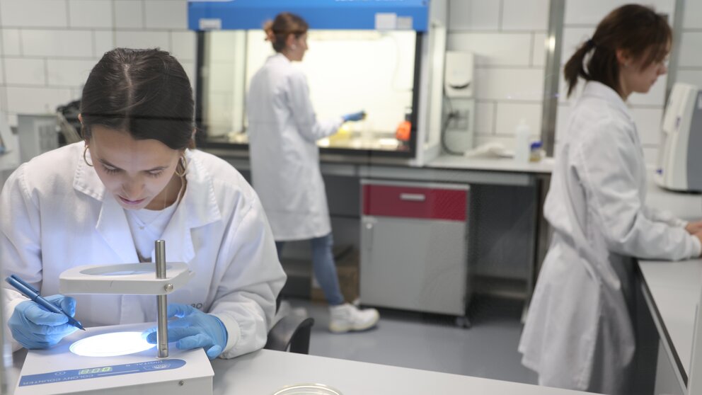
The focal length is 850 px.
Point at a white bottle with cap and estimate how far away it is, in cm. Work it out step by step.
Location: (521, 142)
Opposite edges: (521, 163), (522, 118)
Apparent size = √((522 − 521)² + (163 − 118)²) = 45 px
Physical size ≈ 21.1 cm
Distance = focal length × physical size / apparent size = 850 × 21.1 / 45 = 398.6 cm
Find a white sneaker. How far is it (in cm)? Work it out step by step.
Location: (352, 318)
Opposite edges: (329, 320), (379, 318)
Apparent size = √((379 − 329)² + (320 − 318)²) = 50 px
Physical size ≈ 25.6 cm
Distance = focal length × physical size / apparent size = 850 × 25.6 / 50 = 435.2 cm
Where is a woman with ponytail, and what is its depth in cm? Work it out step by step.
Location: (297, 162)
Opposite edges: (266, 23), (334, 332)
Apparent size = √((334 − 266)² + (332 − 23)²) = 316 px
Physical size ≈ 157.7 cm
Distance = focal length × physical size / apparent size = 850 × 157.7 / 316 = 424.2 cm
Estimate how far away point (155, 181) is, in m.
3.352
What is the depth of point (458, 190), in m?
3.930
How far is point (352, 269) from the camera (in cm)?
437.3
